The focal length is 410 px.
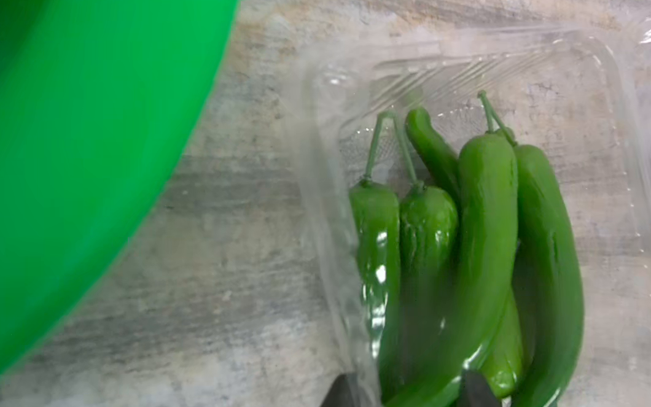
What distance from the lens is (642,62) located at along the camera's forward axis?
22.3 cm

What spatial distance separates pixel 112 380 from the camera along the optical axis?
133 millimetres

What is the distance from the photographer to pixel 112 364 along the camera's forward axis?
0.13m

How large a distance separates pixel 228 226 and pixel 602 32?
227mm

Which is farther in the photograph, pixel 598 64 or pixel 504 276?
pixel 598 64

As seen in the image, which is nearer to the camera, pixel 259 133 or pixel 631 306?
pixel 259 133

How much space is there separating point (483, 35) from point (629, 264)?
0.15 meters

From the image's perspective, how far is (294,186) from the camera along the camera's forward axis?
0.491 feet

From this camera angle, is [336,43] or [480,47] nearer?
[336,43]

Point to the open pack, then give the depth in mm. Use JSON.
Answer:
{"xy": [619, 61], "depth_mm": 214}

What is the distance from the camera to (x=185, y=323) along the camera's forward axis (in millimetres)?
139

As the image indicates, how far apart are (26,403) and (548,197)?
0.15 m

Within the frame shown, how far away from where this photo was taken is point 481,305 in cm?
11.2

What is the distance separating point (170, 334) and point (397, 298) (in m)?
0.07

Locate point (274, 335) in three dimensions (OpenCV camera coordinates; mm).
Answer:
(-15, 40, 147)

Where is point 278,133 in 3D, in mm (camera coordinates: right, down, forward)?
(-15, -23, 148)

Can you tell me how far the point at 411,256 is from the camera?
0.401 ft

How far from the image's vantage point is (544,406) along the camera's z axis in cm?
11.9
